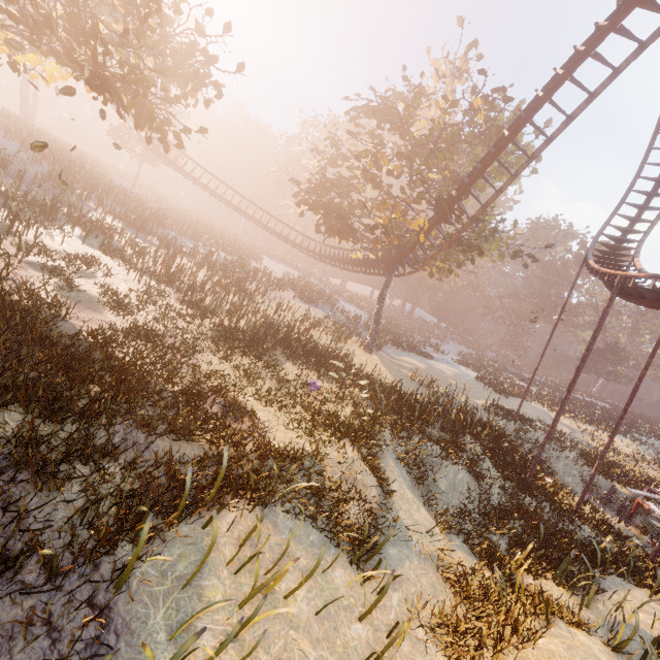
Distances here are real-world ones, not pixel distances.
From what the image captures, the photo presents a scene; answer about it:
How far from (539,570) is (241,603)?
32.9 feet

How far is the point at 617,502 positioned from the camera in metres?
16.2

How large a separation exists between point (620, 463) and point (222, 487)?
2492 cm

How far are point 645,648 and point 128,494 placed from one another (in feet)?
40.8

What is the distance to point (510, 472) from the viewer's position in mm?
14508

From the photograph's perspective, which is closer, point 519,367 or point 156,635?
point 156,635

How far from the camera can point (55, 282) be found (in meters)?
10.5

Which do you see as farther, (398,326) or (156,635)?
(398,326)

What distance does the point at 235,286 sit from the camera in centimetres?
2186

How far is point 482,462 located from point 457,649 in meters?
8.11

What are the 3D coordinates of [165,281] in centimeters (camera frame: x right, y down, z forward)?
(-844, -251, 1694)

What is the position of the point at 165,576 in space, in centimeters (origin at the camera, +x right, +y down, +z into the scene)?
(-225, 338, 451)

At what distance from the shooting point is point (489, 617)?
7434 mm

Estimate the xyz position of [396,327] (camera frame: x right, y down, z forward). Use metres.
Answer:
(10.20, -0.40, 50.59)

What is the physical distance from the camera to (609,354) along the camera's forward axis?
4841 centimetres

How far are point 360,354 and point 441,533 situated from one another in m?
15.2

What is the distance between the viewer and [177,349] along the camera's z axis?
1070 centimetres

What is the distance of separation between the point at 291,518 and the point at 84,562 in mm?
3920

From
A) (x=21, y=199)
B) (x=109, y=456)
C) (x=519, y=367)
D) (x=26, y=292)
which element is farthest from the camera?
(x=519, y=367)

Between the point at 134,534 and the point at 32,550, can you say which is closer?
the point at 32,550

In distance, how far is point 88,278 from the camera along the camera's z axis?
12.5 m

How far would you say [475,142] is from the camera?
19641mm

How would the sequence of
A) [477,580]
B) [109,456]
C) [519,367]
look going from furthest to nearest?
[519,367] → [477,580] → [109,456]
